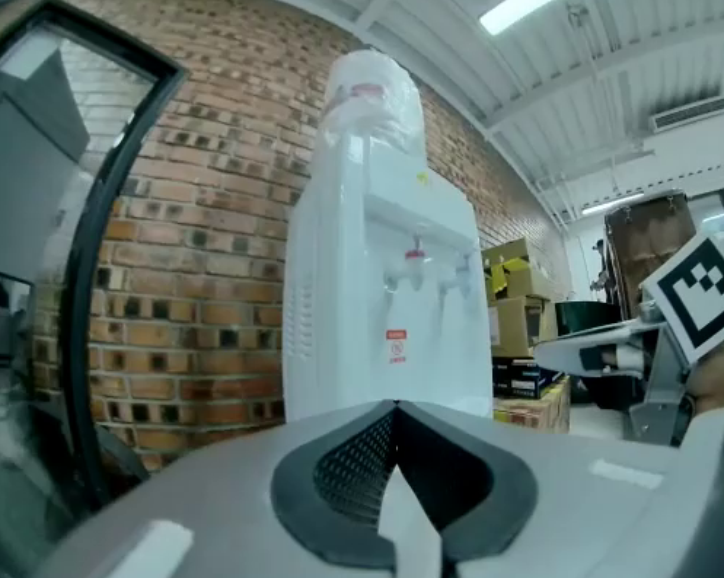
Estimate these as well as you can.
Give the depth of the surface at (485,124) relative to the camera.
189 cm

I need to know which of the surface at (296,401) and the surface at (563,240) is farther from the camera.
the surface at (563,240)

How far is the surface at (345,121) from where the picture was taken?
36 cm

Camera-to-surface at (573,294) range?
316 cm

Can you tell me whether the surface at (549,195) or the surface at (501,197) is closer to the camera?
the surface at (501,197)

I want to know how far the surface at (563,240) is from the surface at (485,124).
340 cm

